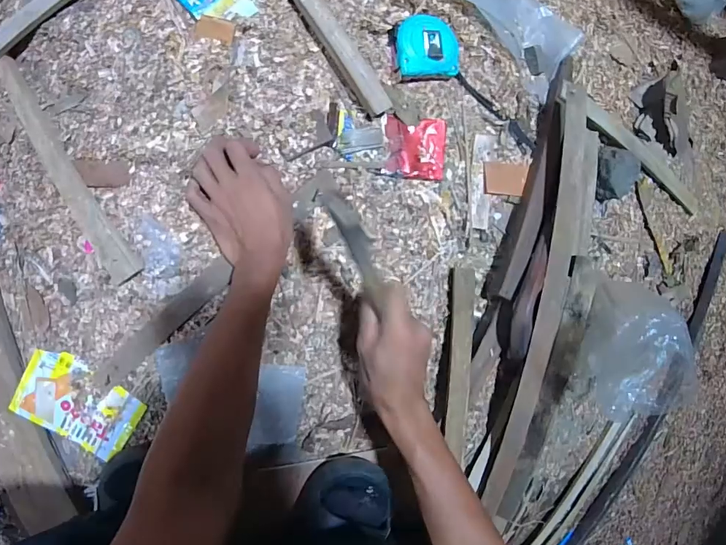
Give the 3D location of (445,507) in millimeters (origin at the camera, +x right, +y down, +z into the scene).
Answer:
(81, 212, 368)

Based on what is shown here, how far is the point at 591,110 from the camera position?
528mm

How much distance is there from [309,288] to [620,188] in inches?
17.13

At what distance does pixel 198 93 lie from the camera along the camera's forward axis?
418 millimetres

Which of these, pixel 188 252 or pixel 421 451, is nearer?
pixel 421 451

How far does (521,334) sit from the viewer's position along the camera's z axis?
477 millimetres

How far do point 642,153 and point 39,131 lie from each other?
2.574 ft

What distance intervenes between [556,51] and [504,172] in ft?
0.663

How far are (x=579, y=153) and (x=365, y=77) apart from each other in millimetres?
258

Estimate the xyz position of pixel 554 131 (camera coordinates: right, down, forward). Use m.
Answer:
(0.244, -0.173, 0.510)

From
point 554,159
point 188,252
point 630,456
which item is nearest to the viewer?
point 188,252

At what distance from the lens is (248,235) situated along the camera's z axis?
1.399ft

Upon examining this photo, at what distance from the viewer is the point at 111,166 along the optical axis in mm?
408

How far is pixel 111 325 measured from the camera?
43.1cm

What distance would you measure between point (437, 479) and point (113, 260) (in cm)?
37.6

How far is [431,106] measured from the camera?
0.493 m

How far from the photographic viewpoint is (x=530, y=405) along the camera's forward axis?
501 millimetres

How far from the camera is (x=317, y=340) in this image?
500 millimetres

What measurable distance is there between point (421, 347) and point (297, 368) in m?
0.160

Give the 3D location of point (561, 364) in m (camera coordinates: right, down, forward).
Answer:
(0.240, 0.108, 0.495)

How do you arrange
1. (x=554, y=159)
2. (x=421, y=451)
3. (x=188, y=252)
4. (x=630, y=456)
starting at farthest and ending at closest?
(x=630, y=456)
(x=554, y=159)
(x=188, y=252)
(x=421, y=451)

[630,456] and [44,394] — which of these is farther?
[630,456]

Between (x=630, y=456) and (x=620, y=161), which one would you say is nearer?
(x=620, y=161)
